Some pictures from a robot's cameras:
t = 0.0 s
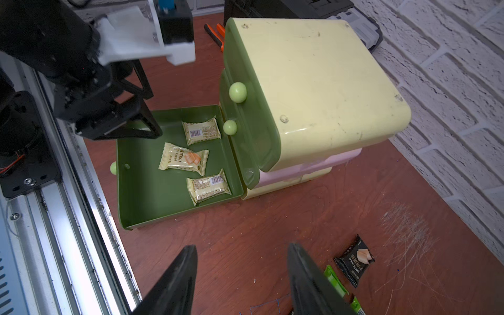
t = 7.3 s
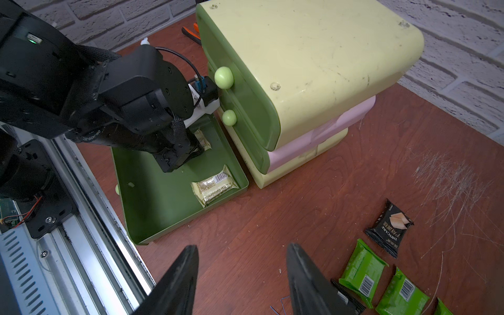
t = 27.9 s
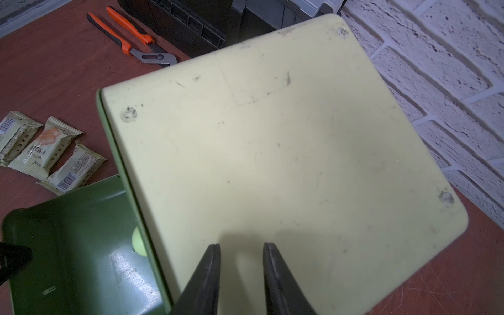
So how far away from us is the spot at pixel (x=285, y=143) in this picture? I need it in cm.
12.0 centimetres
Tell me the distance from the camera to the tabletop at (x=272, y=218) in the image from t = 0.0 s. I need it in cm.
36.2 centimetres
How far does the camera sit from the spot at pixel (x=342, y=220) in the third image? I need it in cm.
11.3 centimetres
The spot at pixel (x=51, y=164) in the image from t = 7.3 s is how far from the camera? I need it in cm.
34.5 centimetres
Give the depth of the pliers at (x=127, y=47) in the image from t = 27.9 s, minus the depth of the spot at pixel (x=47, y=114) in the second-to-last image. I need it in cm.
20.7 centimetres
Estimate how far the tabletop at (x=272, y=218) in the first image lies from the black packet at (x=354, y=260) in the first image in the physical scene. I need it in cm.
18.1 centimetres
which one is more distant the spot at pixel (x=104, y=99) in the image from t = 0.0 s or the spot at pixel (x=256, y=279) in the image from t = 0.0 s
the spot at pixel (x=256, y=279) in the image from t = 0.0 s
